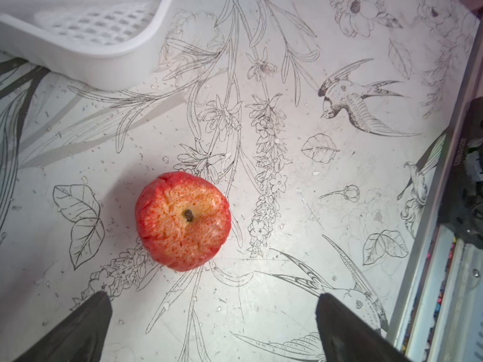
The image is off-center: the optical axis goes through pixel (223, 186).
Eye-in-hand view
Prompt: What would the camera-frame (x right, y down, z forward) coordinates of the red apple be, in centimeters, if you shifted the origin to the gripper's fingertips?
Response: (-2.2, -3.6, 4.4)

